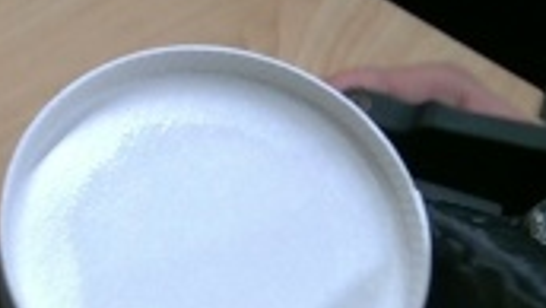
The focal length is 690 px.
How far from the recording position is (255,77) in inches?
3.95

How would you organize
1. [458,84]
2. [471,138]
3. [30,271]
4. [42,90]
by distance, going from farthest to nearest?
[42,90] > [458,84] > [471,138] > [30,271]

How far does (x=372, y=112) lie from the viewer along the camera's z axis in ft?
0.54

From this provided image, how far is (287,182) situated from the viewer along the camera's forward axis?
0.314 feet

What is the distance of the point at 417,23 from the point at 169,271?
18.26 inches

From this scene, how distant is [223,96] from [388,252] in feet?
0.10

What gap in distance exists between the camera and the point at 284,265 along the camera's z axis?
0.289 feet

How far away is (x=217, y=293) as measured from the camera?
0.08 m

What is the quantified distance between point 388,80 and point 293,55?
0.23 meters

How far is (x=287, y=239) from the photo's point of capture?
0.09 m

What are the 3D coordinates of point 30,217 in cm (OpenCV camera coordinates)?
(-3.1, 0.8, 8.3)

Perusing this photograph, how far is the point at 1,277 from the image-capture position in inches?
3.08

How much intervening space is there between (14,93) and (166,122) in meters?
0.22

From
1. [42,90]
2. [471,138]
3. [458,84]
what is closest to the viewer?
[471,138]

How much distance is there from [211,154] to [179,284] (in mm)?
20

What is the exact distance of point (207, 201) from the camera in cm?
9.1

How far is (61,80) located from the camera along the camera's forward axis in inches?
12.47

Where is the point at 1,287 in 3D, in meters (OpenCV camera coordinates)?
(-0.033, 0.016, 0.079)

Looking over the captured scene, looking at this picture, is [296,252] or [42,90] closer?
[296,252]

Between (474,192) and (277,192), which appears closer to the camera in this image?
(277,192)

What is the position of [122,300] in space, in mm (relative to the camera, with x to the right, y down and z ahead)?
(-18, 17, 80)

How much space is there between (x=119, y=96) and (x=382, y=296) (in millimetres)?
44
